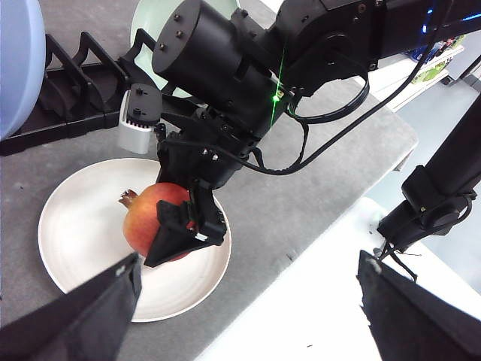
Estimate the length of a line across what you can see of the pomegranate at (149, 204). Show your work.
Physical size ≈ 6.0 cm
Edge pixels: (125, 236), (166, 183)
Size in the image = sqrt((166 - 125)^2 + (236 - 183)^2) = 67 px
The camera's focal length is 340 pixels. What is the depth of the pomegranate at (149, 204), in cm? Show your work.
Depth = focal length * physical size / size in the image = 340 * 6.0 / 67 = 30.4 cm
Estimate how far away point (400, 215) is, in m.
0.541
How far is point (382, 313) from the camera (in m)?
0.103
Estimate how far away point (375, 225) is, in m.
0.586
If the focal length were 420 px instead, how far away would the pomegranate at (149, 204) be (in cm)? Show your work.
Depth = focal length * physical size / size in the image = 420 * 6.0 / 67 = 37.6 cm
